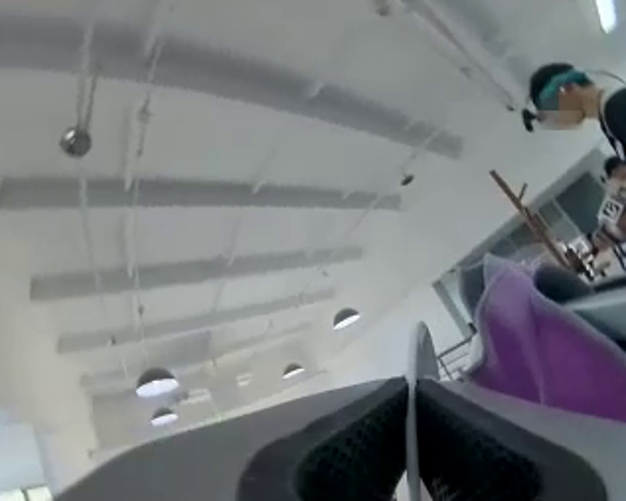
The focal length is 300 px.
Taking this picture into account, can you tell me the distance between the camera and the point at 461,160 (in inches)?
173.10

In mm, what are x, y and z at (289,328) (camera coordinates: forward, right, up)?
(8131, -674, -2075)

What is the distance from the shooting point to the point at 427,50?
2580mm

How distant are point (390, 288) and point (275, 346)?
4257 mm

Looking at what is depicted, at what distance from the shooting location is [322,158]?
382.6cm

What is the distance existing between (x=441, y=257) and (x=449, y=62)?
3.34m

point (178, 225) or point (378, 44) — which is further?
point (178, 225)

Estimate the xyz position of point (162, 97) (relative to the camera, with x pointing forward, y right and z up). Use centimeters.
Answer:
(220.5, -123.1, 115.1)

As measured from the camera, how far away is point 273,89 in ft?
8.75

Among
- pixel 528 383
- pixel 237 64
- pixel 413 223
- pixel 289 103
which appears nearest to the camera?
pixel 528 383

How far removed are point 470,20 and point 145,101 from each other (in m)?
2.97

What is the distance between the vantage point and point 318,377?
824.6 cm

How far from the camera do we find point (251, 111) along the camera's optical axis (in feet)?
8.53

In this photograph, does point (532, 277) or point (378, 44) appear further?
point (378, 44)

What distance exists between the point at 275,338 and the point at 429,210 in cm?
559.6

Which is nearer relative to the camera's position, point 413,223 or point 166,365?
point 413,223

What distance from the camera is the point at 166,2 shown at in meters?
1.70

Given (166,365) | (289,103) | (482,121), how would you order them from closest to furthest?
(289,103)
(482,121)
(166,365)

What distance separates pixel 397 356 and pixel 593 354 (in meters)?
6.50

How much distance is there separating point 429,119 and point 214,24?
2871 millimetres

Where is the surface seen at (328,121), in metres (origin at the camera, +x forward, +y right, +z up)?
(2.975, 0.117, 1.336)

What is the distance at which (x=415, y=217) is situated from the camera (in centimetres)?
526.1

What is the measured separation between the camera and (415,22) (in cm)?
203.3
